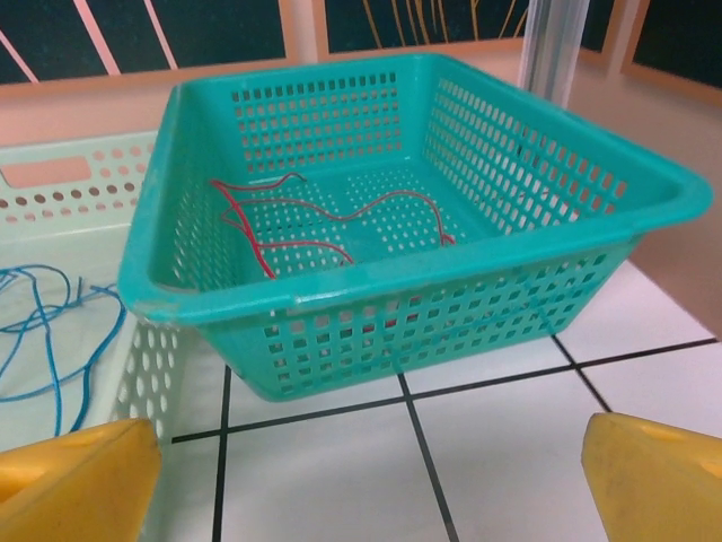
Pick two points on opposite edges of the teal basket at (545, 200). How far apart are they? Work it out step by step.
True span ≈ 25.6 cm
Opposite edges: (125, 254), (703, 180)
Span in pixels = √((703 − 125)² + (254 − 180)²) = 583 px
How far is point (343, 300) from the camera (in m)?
0.159
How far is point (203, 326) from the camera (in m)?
0.167
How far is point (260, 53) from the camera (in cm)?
43.3
